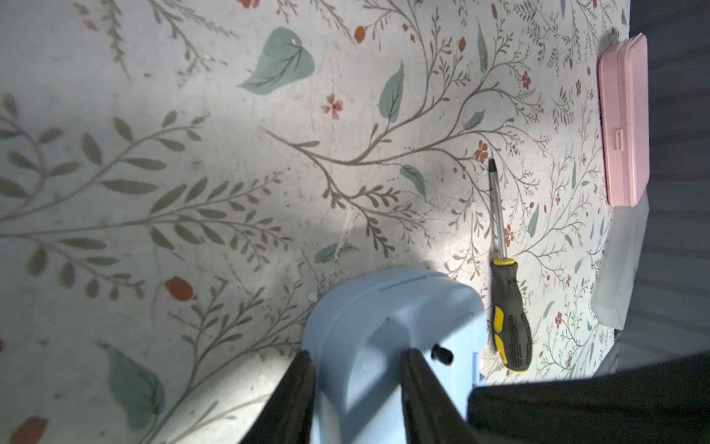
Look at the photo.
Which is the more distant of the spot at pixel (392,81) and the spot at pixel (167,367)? I'd go with the spot at pixel (392,81).
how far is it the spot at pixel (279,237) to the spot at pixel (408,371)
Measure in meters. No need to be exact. They're about 0.07 m apart.
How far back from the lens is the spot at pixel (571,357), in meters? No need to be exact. The spot at pixel (571,357) sits about 0.32 m away.
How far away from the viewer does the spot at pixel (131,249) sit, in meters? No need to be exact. 0.08 m, roughly.
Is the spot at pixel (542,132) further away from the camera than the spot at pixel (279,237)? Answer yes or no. yes
